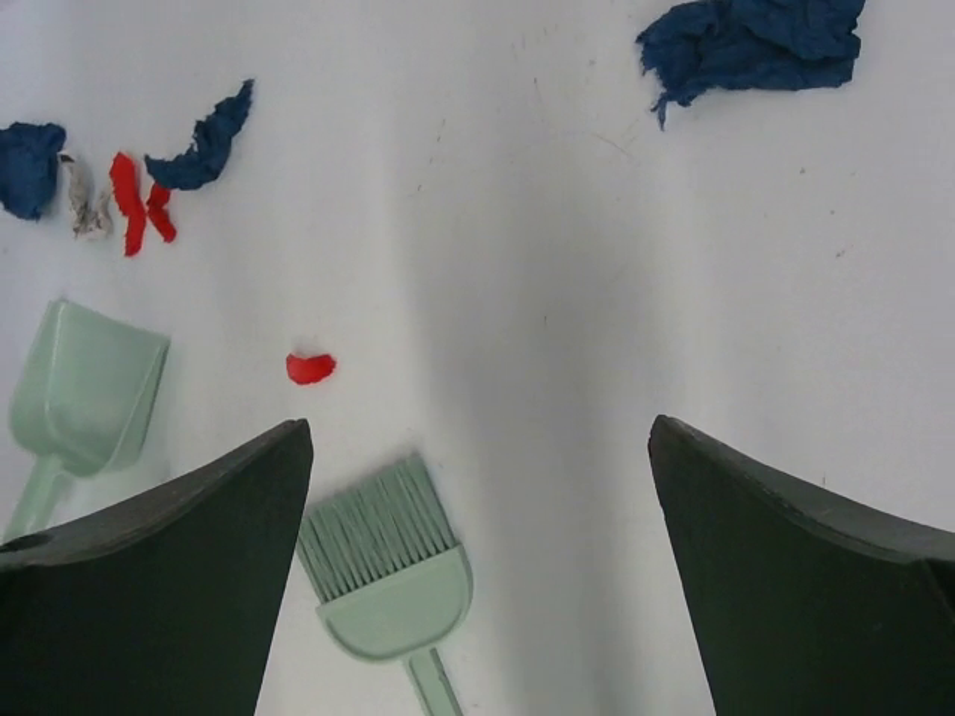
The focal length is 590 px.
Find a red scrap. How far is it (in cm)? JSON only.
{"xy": [306, 372], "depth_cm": 40.9}
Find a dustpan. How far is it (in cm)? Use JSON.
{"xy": [84, 396], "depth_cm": 50.3}
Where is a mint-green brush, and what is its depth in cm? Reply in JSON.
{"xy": [382, 558], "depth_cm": 39.2}
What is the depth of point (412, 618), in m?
0.384
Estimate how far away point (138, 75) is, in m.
0.487
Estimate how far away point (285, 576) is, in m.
0.131
